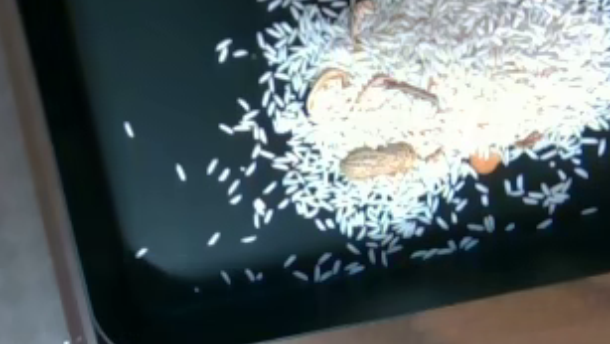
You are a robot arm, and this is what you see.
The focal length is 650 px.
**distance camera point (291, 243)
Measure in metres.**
Around 0.271 metres

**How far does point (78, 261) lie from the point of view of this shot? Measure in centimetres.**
Around 23.4 centimetres

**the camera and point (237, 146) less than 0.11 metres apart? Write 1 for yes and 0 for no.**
0

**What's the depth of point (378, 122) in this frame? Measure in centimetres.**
Around 27.2 centimetres

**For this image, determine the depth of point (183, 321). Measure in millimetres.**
Around 261 millimetres

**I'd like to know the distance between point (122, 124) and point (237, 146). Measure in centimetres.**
Around 4.8 centimetres

